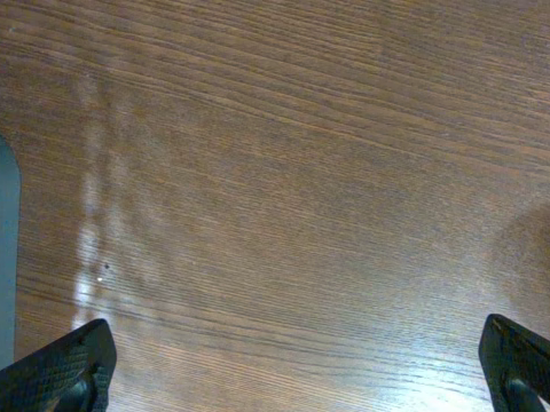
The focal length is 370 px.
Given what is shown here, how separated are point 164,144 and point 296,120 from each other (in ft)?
0.286

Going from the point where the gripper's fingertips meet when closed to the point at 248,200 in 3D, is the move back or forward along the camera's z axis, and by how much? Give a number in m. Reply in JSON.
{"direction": "forward", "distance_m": 0.153}

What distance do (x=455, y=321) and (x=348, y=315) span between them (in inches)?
2.89

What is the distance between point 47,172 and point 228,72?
0.142 metres

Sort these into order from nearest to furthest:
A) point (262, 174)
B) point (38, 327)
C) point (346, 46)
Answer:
point (346, 46)
point (262, 174)
point (38, 327)

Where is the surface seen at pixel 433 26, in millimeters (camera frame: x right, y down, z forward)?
(93, -105, 211)

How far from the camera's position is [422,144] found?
0.226 meters

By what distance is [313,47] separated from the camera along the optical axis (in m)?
0.222

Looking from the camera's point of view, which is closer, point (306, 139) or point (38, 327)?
point (306, 139)

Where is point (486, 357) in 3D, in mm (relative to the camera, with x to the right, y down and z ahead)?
(52, 38, 88)

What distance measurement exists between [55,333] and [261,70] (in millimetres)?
247

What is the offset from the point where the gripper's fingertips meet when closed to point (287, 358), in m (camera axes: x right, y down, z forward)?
(0.004, 0.077, 0.175)

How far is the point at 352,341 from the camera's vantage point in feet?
0.855

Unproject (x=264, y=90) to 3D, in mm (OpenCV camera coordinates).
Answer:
(-6, -71, 231)

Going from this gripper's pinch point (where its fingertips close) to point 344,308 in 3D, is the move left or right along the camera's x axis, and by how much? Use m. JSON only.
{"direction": "right", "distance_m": 0.043}

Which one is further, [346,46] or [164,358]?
[164,358]

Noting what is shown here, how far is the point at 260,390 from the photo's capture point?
279 millimetres

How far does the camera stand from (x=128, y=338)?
28.3cm

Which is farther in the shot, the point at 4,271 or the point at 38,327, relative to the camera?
the point at 38,327

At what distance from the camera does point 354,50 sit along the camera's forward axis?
0.219 meters

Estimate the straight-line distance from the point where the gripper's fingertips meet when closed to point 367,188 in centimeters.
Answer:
15.8

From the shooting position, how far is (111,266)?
27.1 centimetres

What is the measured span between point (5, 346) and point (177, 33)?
0.253m

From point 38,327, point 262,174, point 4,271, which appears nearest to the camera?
point 262,174

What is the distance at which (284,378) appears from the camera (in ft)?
0.899

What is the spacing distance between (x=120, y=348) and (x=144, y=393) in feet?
0.135

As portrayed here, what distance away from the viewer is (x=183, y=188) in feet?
0.826
